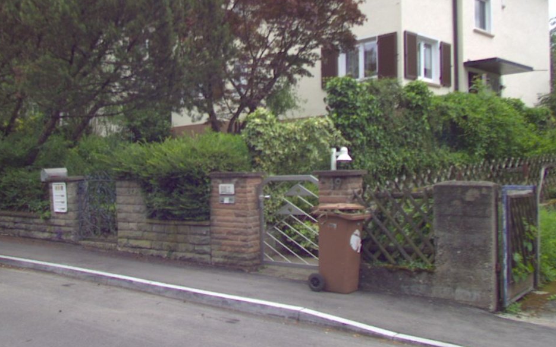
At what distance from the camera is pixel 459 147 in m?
14.1

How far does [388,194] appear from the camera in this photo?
22.4 ft

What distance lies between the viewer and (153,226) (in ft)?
28.4

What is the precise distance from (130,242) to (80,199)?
1.53 metres

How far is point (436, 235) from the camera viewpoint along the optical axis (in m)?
6.60

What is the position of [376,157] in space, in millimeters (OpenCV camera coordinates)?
(1715, -279, 11058)

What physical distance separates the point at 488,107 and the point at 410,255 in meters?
8.09

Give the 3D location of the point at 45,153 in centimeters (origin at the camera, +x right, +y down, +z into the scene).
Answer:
(-469, -39, 1144)

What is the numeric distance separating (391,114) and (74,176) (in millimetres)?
5997

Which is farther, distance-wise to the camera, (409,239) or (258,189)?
(258,189)

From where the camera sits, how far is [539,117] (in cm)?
1630

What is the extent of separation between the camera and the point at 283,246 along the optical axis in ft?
30.3

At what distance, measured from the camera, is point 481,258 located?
6.26 metres

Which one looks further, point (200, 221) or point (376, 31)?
point (376, 31)

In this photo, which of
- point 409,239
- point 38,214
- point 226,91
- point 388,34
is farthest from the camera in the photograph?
point 388,34

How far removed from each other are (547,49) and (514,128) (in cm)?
1255

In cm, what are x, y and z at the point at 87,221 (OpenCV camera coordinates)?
(-327, 81, 986)

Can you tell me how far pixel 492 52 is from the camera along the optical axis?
21.1 m

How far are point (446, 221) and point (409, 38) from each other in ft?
39.4

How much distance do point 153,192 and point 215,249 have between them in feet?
4.56

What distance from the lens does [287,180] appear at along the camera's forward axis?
928 centimetres

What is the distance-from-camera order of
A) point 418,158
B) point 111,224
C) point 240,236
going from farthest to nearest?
point 418,158, point 111,224, point 240,236

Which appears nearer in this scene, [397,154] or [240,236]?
[240,236]
